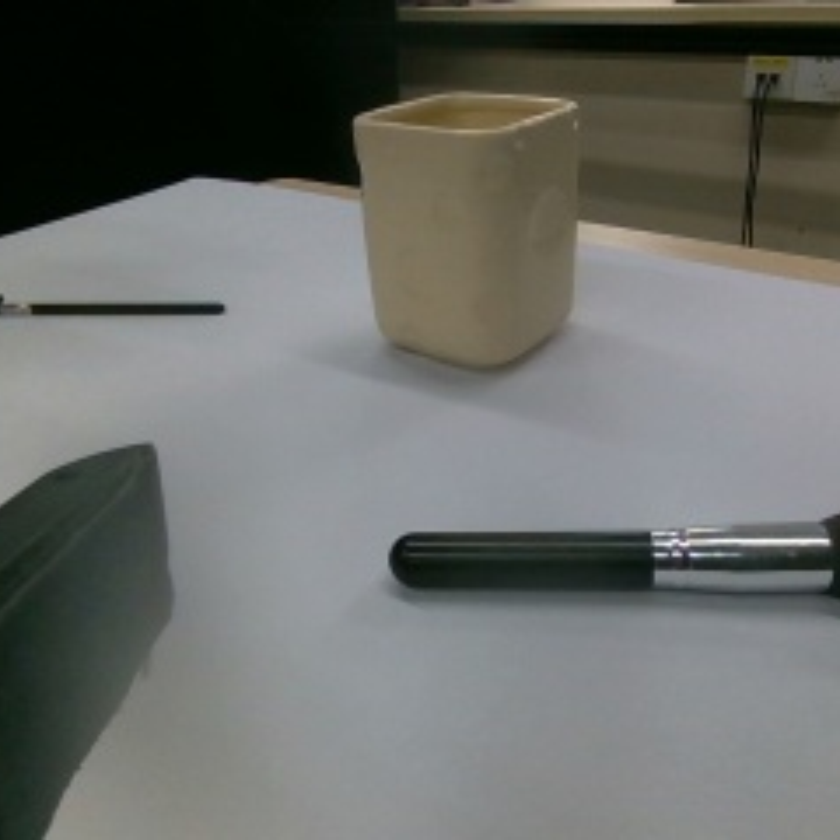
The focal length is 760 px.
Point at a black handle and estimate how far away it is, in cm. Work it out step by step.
Location: (593, 558)
Opposite edges: (390, 561), (652, 561)
Apparent span = 652 - 390 = 262 px
True span ~ 7.8 cm
Distance = focal length * true span / apparent span = 760 * 7.8 / 262 = 22.6 cm
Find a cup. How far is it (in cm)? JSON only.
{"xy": [467, 155], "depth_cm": 29.8}
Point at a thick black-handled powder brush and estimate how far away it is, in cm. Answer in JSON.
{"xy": [838, 554], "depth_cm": 21.5}
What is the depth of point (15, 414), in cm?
34.3
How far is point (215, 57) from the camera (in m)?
1.087
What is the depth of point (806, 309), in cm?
39.7
